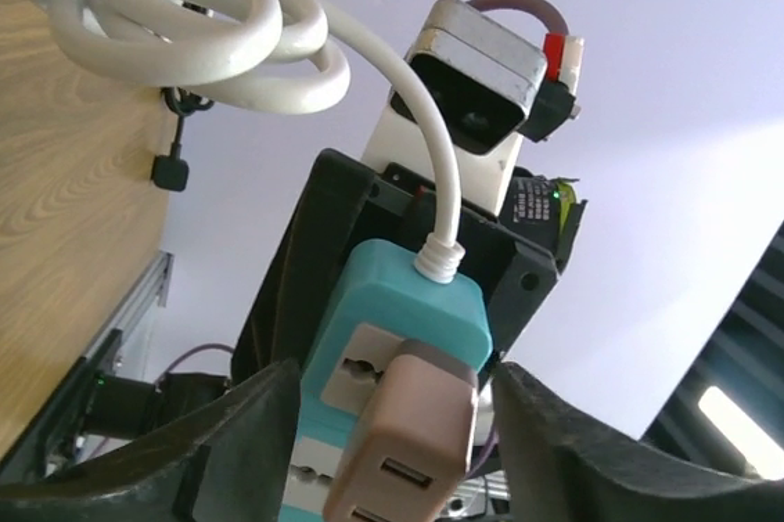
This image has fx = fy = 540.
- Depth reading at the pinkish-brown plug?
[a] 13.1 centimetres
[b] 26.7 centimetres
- a
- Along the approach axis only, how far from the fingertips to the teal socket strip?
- 2.0 centimetres
